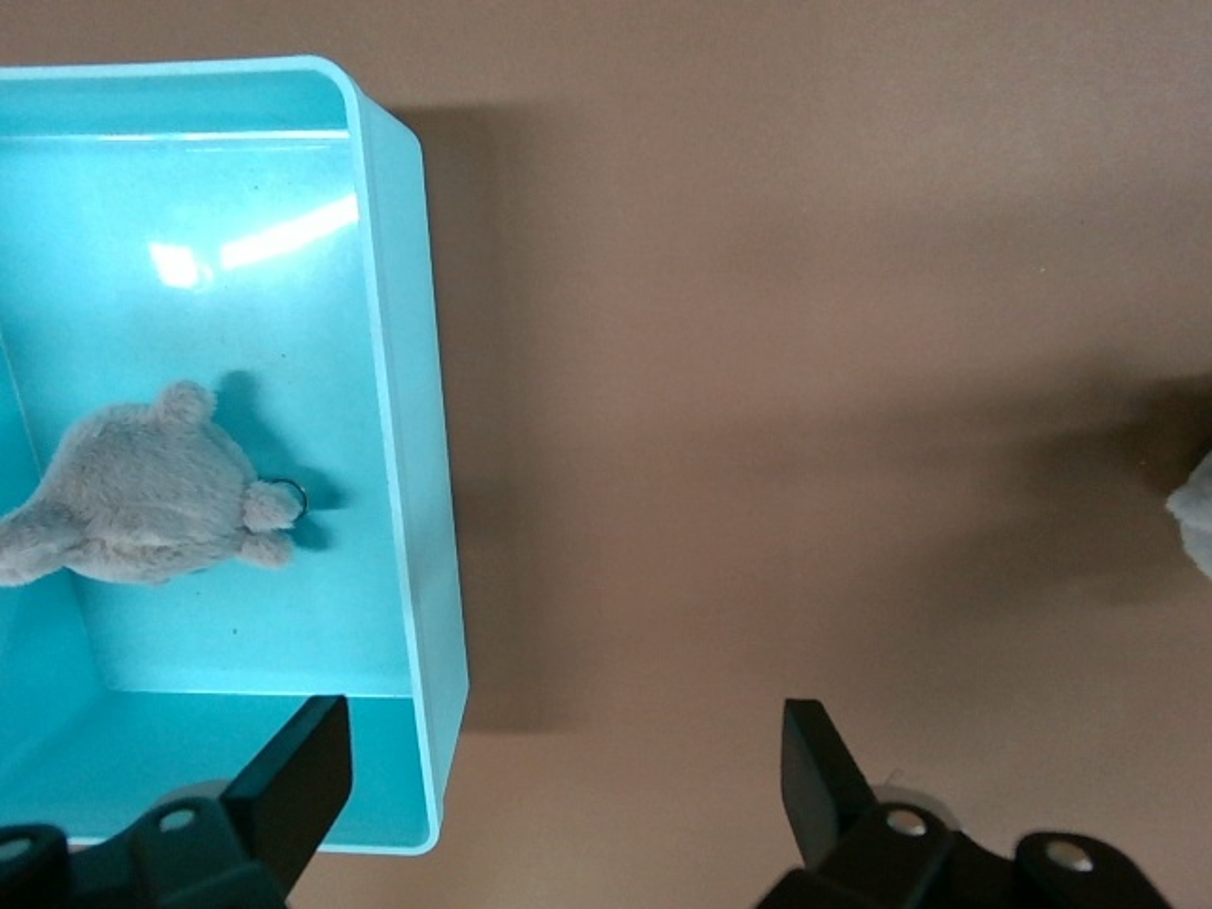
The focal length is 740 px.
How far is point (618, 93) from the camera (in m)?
0.316
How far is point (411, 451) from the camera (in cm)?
29.4
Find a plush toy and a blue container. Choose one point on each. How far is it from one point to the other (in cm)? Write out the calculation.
Plush toy: at (148, 497), depth: about 32.2 cm
Blue container: at (213, 222), depth: about 34.0 cm
Offset in the image plane: about 12.9 cm
Depth offset = 34.0 - 32.2 = 1.8 cm
Distance = sqrt(offset in the image plane^2 + depth offset^2) = sqrt(12.9^2 + 1.8^2) = 13.0 cm
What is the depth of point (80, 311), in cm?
35.7
